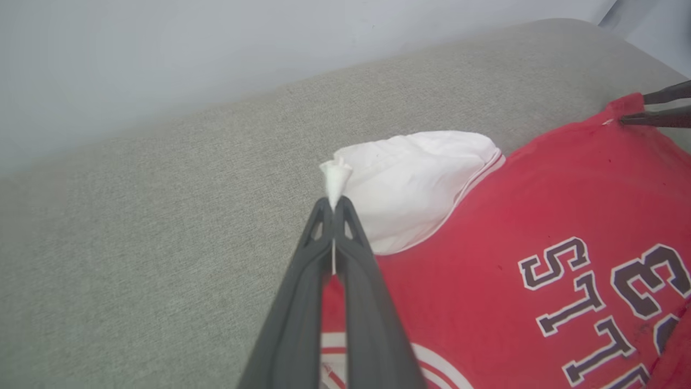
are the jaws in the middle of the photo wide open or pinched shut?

pinched shut

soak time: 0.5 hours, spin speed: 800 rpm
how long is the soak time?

0.5 hours

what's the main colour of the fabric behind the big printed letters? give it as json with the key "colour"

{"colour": "red"}

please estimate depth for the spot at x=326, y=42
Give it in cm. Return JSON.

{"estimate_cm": 46.0}

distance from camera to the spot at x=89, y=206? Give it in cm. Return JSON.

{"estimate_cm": 23.1}

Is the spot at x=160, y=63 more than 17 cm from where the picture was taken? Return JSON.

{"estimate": true}

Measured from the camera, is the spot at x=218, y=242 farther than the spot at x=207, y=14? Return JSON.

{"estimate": false}

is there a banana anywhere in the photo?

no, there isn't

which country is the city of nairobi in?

kenya

